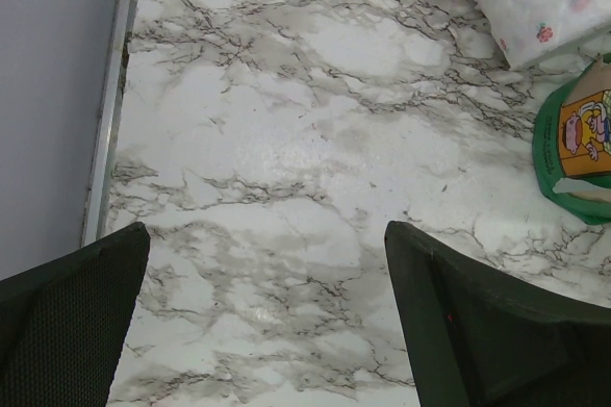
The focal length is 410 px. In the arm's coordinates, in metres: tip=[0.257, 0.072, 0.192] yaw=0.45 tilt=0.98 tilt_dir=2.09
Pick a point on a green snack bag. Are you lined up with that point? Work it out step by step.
Green snack bag: at (576, 122)
Going straight down, the gripper lands at: (299, 226)
Error right in the image ≈ 0.178 m
Error up in the image ≈ 0.065 m
Image right, in the arm's axes = (cos(yaw), sin(yaw)) = (cos(0.45), sin(0.45)) = (0.900, 0.435)
Image up, in the arm's axes = (-sin(yaw), cos(yaw)) = (-0.435, 0.900)
Move = error right * image right + error up * image up = 0.178 * (0.900, 0.435) + 0.065 * (-0.435, 0.900) = (0.132, 0.136) m
New position = tip + move = (0.257, 0.072) + (0.132, 0.136) = (0.389, 0.208) m
Length of the move = sqrt(0.132^2 + 0.136^2) = 0.190 m
Lined up (within 0.02 m)? 0.190 >= 0.02, so no
